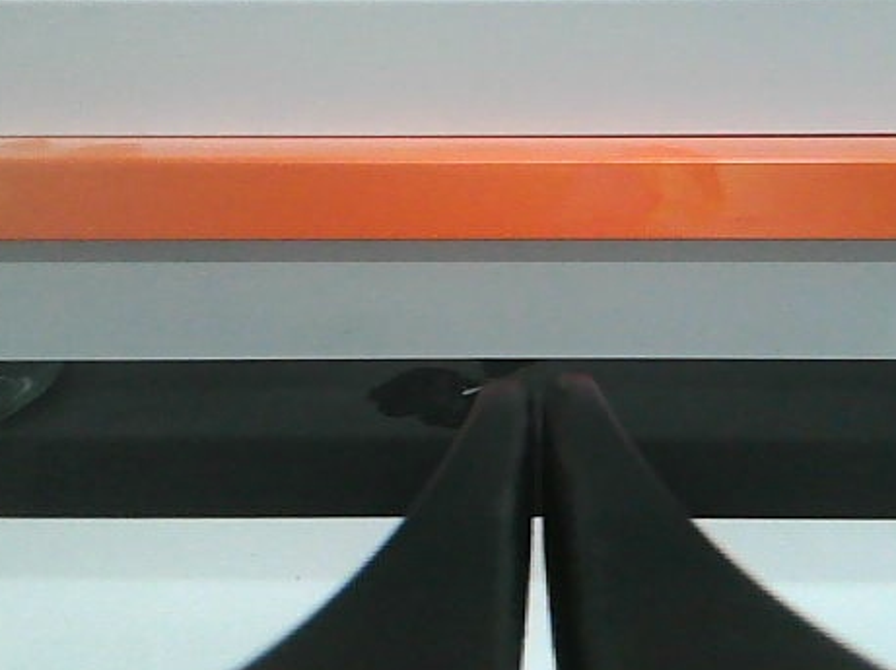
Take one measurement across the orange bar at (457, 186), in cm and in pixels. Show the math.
Real size: about 2.6 cm
Edge pixels: (457, 139), (457, 238)
Size in the image = 238 - 139 = 99 px
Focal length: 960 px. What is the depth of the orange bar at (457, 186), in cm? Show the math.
Distance from the camera = focal length * real size / size in the image = 960 * 2.6 / 99 = 25.2 cm
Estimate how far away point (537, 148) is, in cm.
24.0
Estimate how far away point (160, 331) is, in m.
0.260
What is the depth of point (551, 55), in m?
0.243
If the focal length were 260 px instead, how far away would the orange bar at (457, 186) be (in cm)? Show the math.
Distance from the camera = focal length * real size / size in the image = 260 * 2.6 / 99 = 6.8 cm
